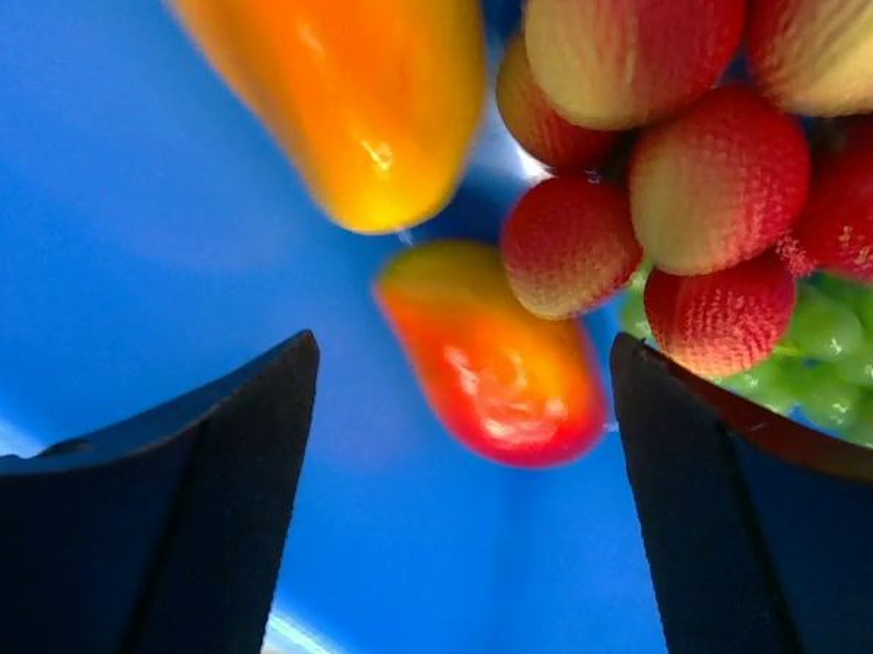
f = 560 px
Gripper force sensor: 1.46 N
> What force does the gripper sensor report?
1.46 N
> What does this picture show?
Two dark gripper fingers are over a blue surface holding glossy orange and red fruit-like items, a cluster of round red-and-yellow ones, and a bunch of green grape-like balls.
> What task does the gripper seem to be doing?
It seems to be reaching to pick up a shiny red-orange item that looks like a fruit or pepper.
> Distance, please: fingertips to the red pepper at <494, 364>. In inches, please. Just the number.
1.1
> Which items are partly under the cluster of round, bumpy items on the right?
The green grape-like balls are partly under the cluster.
